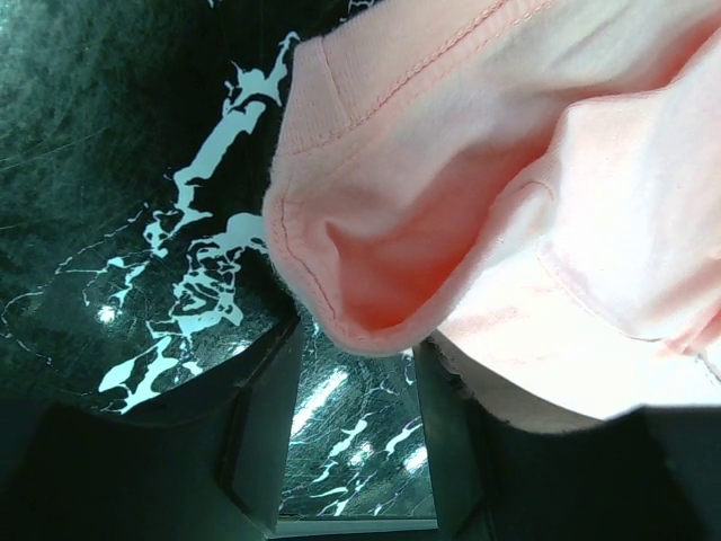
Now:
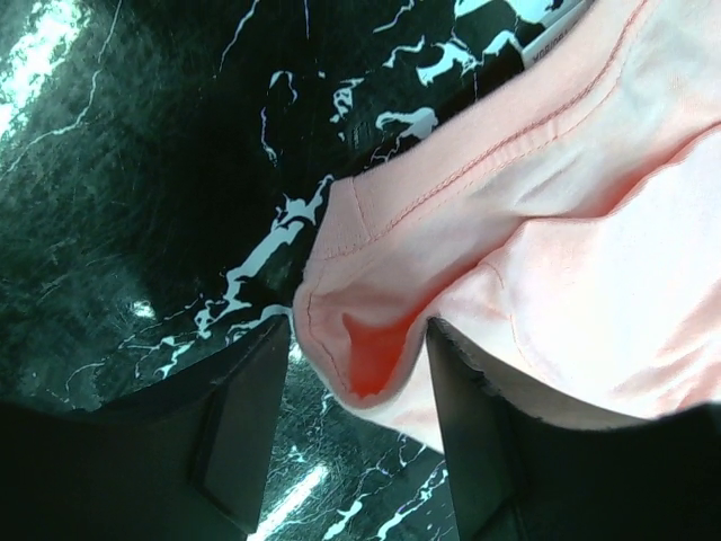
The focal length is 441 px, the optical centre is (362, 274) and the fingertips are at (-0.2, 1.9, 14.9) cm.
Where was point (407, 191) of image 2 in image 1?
[397, 53]
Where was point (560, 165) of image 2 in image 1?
[606, 12]
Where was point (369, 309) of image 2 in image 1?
[358, 216]
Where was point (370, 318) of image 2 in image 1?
[359, 226]
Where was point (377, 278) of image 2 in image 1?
[365, 176]
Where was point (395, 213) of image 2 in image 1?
[384, 87]
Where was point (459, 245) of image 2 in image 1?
[469, 128]
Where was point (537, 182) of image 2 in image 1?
[575, 38]
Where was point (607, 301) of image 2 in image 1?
[647, 195]
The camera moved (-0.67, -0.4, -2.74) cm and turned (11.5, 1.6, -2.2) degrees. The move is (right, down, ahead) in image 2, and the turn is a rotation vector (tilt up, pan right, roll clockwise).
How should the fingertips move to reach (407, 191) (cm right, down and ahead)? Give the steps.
Same point in image 1: (397, 53)
Lens distortion: small
Corrected for the turn = (397, 53) rotated by (-11.5, -1.6, 2.2) degrees = (389, 156)
Parallax in y = 156 - 191 = -35 px
Pixels from centre = 156 - 274 = -118 px
Depth = (focal length · move down - pixels from centre · move ahead) / parallax = (441 · (-0.4) - (-118) · (-2.74)) / (-35) = (-176.4 - 323.32) / (-35) = -499.72 / (-35) = 14.3 cm
Right of the camera = (x - centre x) · depth / focal length = (407 - 362) · 14.3 / 441 = 1.5 cm
Down from the camera = (y - centre y) · depth / focal length = (191 - 274) · 14.3 / 441 = -2.7 cm
From the fingertips = (right, down, depth) - fingertips = (1.5, -2.7, 14.3) - (-0.2, 1.9, 14.9) = (1.7, -4.6, -0.6) cm
If I closed now, would that point be between the fingertips? no
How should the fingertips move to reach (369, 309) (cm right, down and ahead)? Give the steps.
Same point in image 1: (358, 216)
Lens distortion: small
Corrected for the turn = (358, 216) rotated by (-11.5, -1.6, 2.2) degrees = (346, 305)
Parallax in x = 346 - 369 = -23 px
Pixels from centre = 346 - 362 = -16 px
Depth = (focal length · move right - pixels from centre · move ahead) / parallax = (441 · (-0.67) - (-16) · (-2.74)) / (-23) = (-295.47 - 43.84) / (-23) = -339.31 / (-23) = 14.8 cm
Right of the camera = (x - centre x) · depth / focal length = (369 - 362) · 14.8 / 441 = 0.2 cm
Down from the camera = (y - centre y) · depth / focal length = (309 - 274) · 14.8 / 441 = 1.2 cm
From the fingertips = (right, down, depth) - fingertips = (0.2, 1.2, 14.8) - (-0.2, 1.9, 14.9) = (0.4, -0.7, -0.1) cm
If I closed now, would that point be between the fingertips? yes
